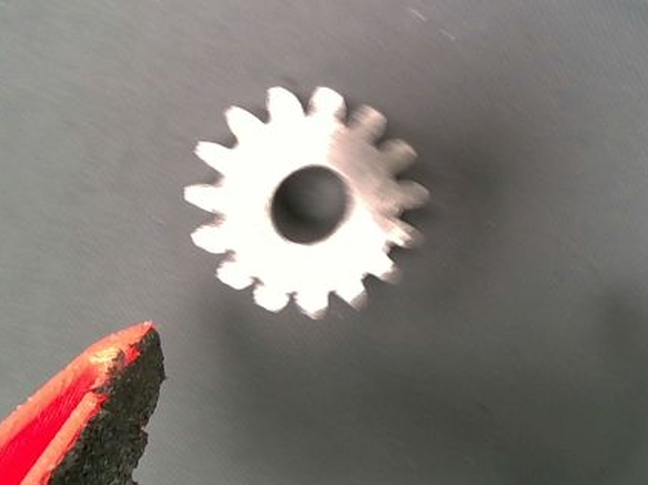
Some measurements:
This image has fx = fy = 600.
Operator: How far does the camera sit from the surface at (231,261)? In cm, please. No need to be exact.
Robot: About 11 cm from the camera.
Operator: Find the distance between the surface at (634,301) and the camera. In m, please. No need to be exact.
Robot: About 0.14 m from the camera.
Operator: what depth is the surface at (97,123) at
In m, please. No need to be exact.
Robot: Roughly 0.13 m from the viewpoint.
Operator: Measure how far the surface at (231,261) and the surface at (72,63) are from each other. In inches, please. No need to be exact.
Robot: My estimate is 2 in.
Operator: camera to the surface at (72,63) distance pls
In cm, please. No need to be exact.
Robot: Approximately 12 cm.
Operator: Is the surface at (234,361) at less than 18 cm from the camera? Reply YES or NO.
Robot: YES
